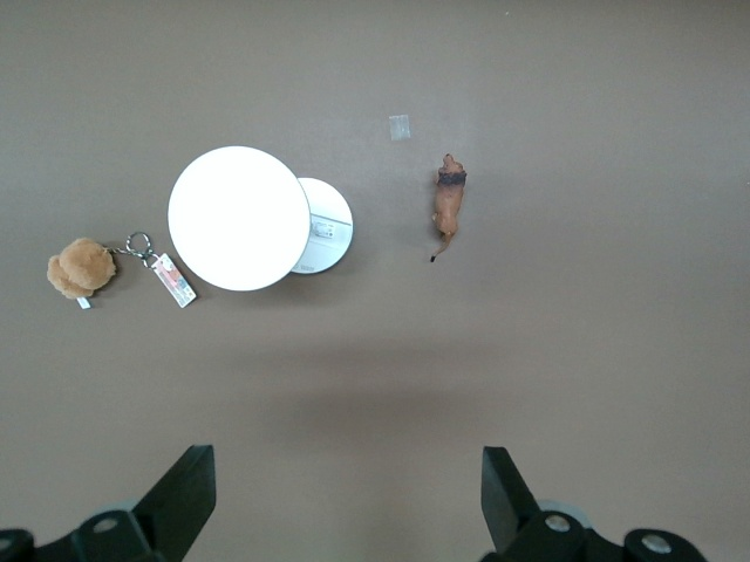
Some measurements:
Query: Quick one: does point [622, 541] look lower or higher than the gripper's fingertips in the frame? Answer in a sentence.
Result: In the frame, point [622, 541] appears lower than the gripper's fingertips.
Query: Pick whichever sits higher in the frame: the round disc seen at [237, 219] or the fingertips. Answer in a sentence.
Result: The round disc seen at [237, 219] is higher in the frame.
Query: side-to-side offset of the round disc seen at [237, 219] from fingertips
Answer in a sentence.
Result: The off-center distance of the round disc seen at [237, 219] from the gripper centerline is 106 millimeters to the left.
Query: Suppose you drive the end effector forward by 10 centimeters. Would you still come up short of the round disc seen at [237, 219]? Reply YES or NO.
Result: YES
